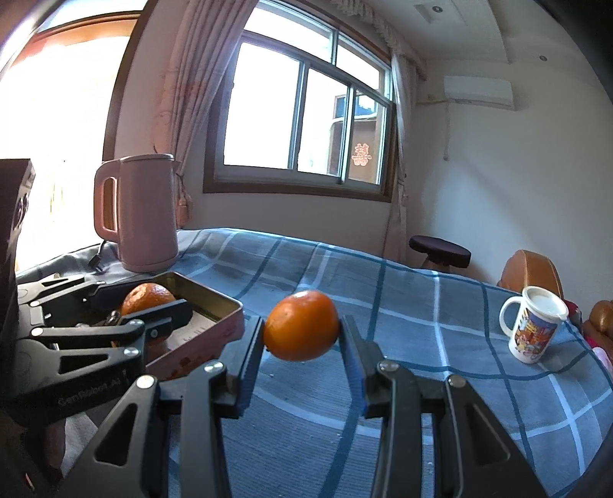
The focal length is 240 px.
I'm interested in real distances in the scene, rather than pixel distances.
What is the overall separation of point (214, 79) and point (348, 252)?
3.443 feet

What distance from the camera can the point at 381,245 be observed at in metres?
2.428

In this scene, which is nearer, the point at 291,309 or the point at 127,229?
the point at 291,309

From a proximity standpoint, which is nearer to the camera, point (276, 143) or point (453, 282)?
point (453, 282)

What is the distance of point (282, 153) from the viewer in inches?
57.41

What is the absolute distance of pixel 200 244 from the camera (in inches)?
19.23

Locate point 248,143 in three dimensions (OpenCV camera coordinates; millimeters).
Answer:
(-311, -721, 1275)

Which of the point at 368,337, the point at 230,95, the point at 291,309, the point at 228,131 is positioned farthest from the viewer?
the point at 228,131

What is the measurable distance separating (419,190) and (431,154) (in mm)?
443

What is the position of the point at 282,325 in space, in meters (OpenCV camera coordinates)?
(-0.008, 0.029, 0.103)

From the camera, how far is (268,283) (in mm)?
388

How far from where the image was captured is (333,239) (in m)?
1.892

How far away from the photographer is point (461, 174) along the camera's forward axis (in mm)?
1855

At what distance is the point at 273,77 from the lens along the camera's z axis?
1.172 meters

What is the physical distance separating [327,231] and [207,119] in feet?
3.944

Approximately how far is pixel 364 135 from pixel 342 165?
507 mm

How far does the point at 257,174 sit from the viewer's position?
53.05 inches

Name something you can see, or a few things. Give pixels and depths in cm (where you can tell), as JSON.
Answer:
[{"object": "printed mug", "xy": [536, 330]}, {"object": "tin", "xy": [215, 307], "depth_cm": 26.5}]
